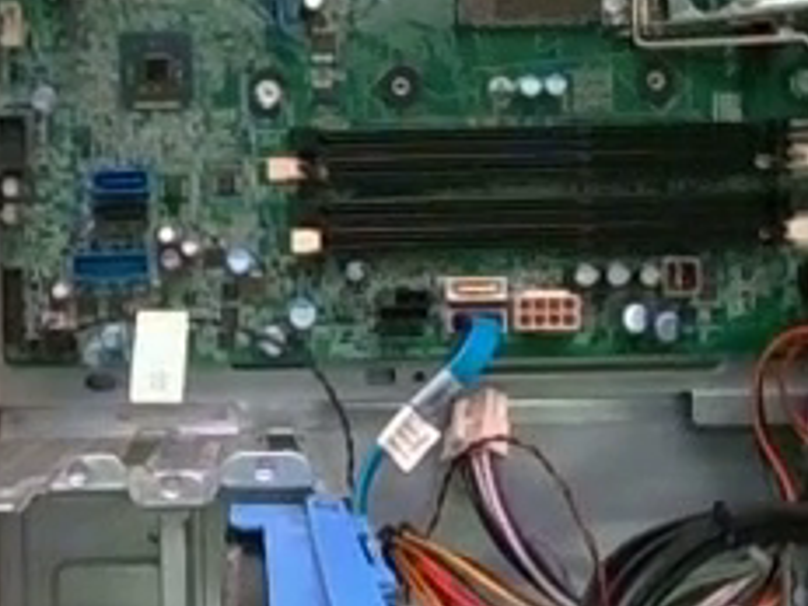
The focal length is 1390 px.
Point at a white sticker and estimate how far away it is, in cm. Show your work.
Location: (162, 331)
Endpoints: (159, 313), (159, 404)
Apparent size = 404 − 313 = 91 px
Real size ≈ 2.4 cm
Distance from the camera = focal length × real size / apparent size = 1390 × 2.4 / 91 = 36.7 cm
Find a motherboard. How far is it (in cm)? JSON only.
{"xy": [341, 103], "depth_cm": 40.5}
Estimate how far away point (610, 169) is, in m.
0.399
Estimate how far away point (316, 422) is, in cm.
41.4
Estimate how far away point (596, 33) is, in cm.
40.4
